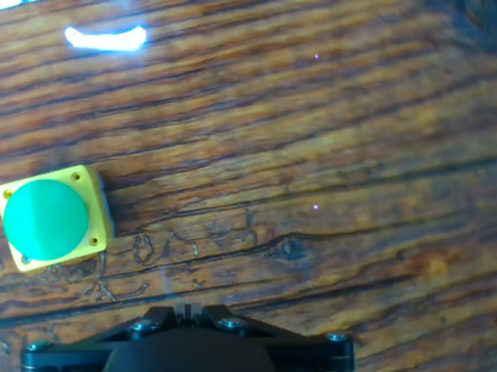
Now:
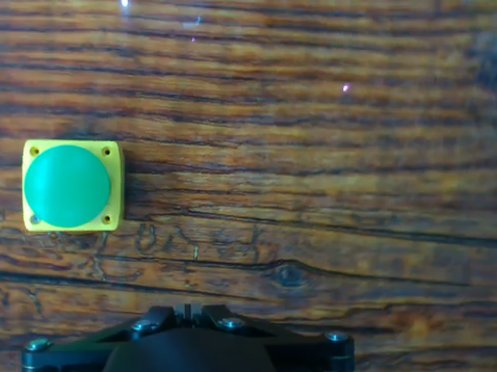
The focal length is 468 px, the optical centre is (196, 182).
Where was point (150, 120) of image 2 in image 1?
[116, 135]
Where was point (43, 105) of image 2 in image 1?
[11, 150]
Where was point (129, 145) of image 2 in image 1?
[102, 165]
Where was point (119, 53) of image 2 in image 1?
[69, 80]
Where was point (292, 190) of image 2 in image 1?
[273, 165]
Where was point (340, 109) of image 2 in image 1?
[296, 74]
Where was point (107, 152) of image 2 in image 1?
[77, 177]
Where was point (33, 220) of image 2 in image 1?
[25, 261]
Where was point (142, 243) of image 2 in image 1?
[141, 255]
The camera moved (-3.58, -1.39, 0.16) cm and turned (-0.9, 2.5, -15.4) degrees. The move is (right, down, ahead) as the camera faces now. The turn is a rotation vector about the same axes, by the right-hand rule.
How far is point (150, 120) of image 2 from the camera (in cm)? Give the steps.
In image 1: (116, 135)
Lens distortion: small
With the camera's turn undone = (116, 135) rotated by (0.9, -2.5, 15.4) degrees = (111, 105)
Parallax in x = 111 − 150 = -39 px
Pixels from centre = 111 − 196 = -85 px
Depth = (focal length × move right − pixels from centre × move ahead) ÷ parallax = (468 × (-3.58) − (-85) × 0.16) ÷ (-39) = (-1675.44 − (-13.6)) ÷ (-39) = -1661.84 ÷ (-39) = 42.6 cm
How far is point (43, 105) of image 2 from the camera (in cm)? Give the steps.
In image 1: (11, 150)
Lens distortion: small
With the camera's turn undone = (11, 150) rotated by (0.9, -2.5, 15.4) degrees = (3, 90)
Parallax in x = 3 − 43 = -40 px
Pixels from centre = 3 − 196 = -193 px
Depth = (focal length × move right − pixels from centre × move ahead) ÷ parallax = (468 × (-3.58) − (-193) × 0.16) ÷ (-40) = (-1675.44 − (-30.88)) ÷ (-40) = -1644.56 ÷ (-40) = 41.1 cm
